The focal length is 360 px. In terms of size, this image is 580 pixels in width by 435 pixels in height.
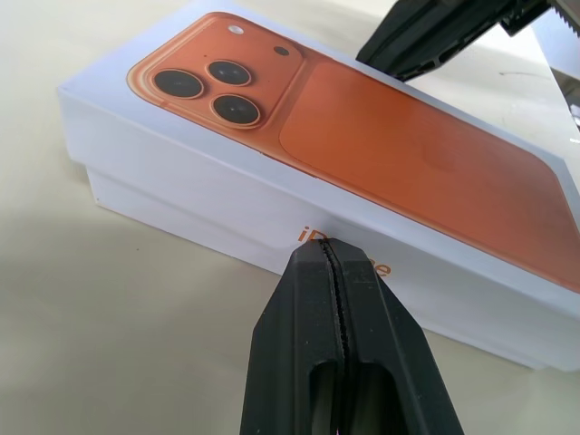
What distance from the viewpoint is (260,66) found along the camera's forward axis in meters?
0.12

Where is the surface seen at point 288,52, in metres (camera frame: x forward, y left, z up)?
(0.135, 0.001, 0.063)

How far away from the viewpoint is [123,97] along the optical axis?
0.301 feet

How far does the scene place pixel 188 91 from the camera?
101mm

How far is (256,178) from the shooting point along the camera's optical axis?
0.09 meters

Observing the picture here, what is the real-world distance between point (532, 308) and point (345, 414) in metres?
0.07

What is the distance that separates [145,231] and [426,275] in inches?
3.60

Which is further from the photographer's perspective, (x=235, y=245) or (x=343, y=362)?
(x=235, y=245)

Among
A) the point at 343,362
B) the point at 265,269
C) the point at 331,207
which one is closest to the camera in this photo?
the point at 343,362

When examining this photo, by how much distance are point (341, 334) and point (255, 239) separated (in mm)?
54

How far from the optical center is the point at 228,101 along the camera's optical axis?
0.338ft

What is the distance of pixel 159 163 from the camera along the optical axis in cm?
9.6

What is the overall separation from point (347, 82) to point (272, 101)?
0.04 metres

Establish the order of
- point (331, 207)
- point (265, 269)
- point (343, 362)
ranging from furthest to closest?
1. point (265, 269)
2. point (331, 207)
3. point (343, 362)

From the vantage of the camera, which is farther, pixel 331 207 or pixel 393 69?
pixel 393 69

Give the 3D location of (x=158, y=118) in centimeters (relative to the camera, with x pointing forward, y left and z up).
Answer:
(9.1, 3.4, 2.6)

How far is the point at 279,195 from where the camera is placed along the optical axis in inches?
3.56

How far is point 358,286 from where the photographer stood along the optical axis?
0.07 m

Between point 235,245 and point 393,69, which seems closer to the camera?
point 235,245

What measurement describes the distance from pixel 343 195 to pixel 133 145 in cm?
5.6

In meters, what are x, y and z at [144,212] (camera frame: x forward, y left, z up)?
(0.116, 0.047, 0.002)

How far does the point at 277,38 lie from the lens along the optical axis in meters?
0.14

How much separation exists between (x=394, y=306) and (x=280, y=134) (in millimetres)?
57
